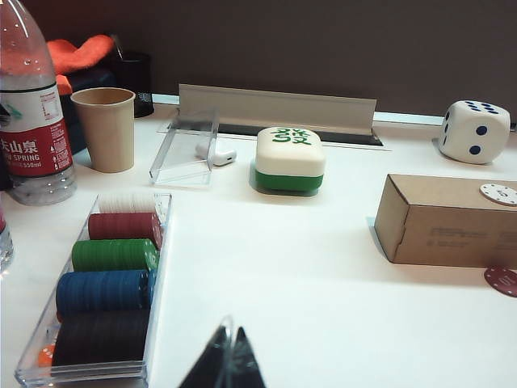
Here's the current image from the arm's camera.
### Does the paper cup or the box sit farther from the camera?
1: the box 2: the paper cup
2

### Give an estimate of the overall length of the paper cup.
1: 5.1 centimetres 2: 10.9 centimetres 3: 50.5 centimetres 4: 23.5 centimetres
2

### How far back from the lens is the white chip?
1: 21.9 centimetres 2: 35.4 centimetres 3: 13.6 centimetres
2

